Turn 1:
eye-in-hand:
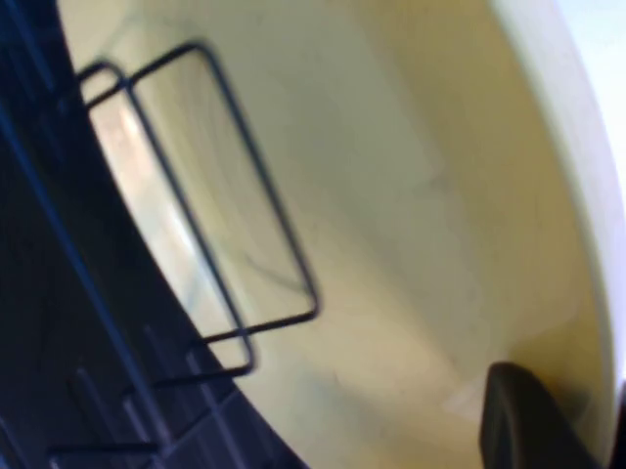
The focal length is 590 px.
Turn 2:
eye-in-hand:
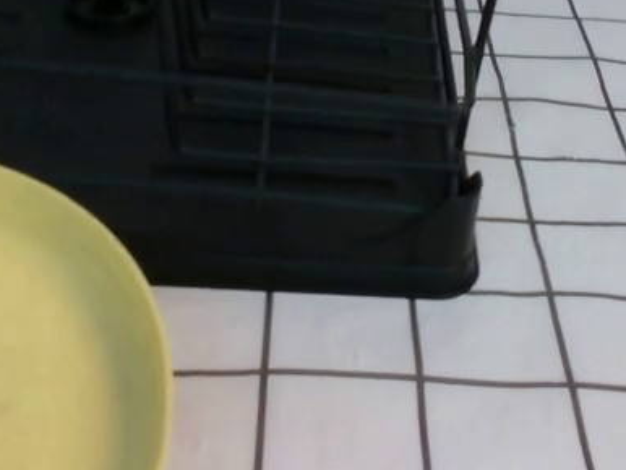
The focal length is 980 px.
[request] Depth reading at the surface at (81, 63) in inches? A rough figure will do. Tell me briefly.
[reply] It's roughly 16 inches from the lens.
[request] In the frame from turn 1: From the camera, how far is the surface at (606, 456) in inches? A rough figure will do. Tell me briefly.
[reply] I'd estimate 4 inches.
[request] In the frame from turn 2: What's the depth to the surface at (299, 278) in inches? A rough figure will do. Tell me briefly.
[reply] I'd estimate 13 inches.
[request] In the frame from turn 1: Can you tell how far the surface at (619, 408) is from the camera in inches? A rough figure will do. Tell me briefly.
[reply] Depth: 4 inches.
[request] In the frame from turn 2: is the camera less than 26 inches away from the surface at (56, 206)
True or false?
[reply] True
